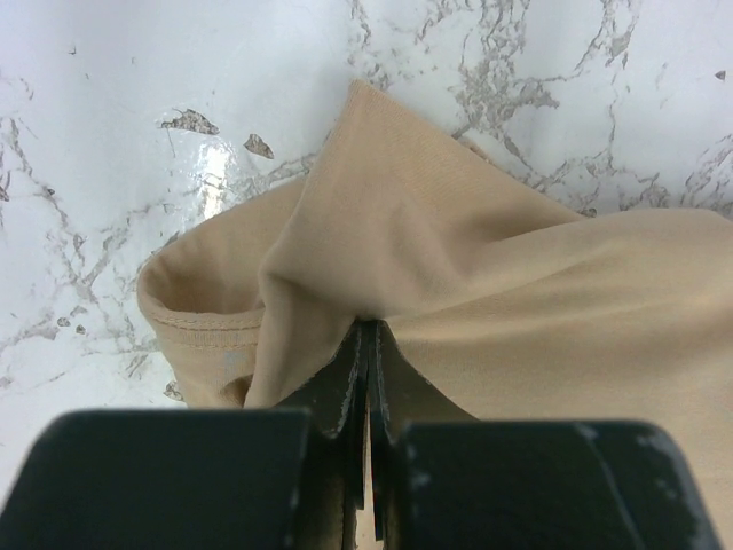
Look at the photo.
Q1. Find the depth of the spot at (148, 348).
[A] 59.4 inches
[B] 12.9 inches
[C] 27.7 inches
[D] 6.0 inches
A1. D

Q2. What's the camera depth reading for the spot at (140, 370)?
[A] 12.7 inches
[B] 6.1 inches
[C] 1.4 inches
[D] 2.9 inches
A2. B

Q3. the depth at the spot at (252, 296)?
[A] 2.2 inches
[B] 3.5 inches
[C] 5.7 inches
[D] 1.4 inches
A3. C

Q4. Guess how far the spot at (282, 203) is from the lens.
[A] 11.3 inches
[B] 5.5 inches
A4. B

